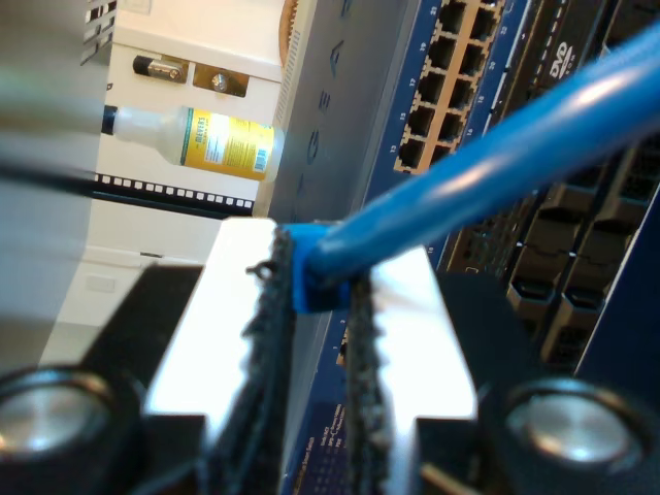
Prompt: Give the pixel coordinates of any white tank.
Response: white tank not found

